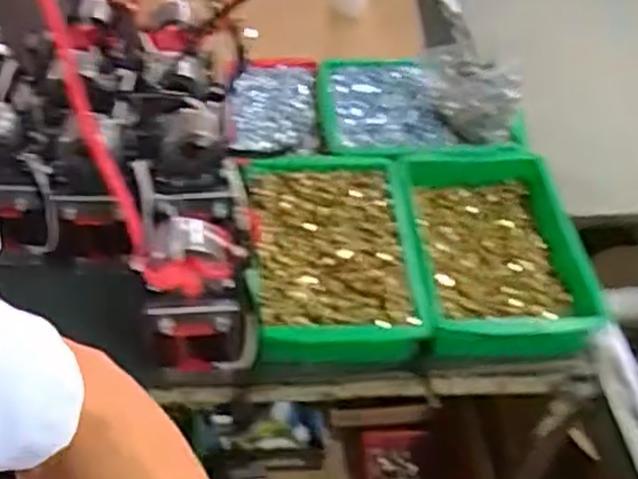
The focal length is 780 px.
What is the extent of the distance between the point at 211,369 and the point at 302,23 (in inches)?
24.51

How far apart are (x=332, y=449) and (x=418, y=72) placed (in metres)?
0.565

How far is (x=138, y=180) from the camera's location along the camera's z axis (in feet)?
2.585

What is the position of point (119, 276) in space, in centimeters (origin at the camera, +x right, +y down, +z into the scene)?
(-22.6, 4.2, 87.3)

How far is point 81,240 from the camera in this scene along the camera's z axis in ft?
2.849

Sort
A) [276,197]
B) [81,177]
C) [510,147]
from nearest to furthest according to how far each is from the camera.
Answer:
[81,177], [276,197], [510,147]

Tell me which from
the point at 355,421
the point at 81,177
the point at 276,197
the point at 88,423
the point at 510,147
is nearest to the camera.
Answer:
the point at 88,423

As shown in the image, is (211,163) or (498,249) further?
(498,249)

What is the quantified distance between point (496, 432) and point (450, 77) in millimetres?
491

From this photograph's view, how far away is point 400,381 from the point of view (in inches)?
34.22

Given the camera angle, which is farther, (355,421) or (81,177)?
(355,421)

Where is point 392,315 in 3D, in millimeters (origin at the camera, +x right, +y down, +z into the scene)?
(71, 74, 832)

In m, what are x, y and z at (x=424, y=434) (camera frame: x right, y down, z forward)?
(0.144, 0.275, 1.207)

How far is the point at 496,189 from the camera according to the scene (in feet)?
3.258

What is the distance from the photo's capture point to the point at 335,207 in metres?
0.914

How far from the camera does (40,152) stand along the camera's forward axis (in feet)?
2.484

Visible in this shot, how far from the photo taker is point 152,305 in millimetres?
729

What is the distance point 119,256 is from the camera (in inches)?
34.50

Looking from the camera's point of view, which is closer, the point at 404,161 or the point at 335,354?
the point at 335,354

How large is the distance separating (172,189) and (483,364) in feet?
1.227

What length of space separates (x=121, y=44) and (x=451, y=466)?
0.758m

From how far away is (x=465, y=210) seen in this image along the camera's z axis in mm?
985
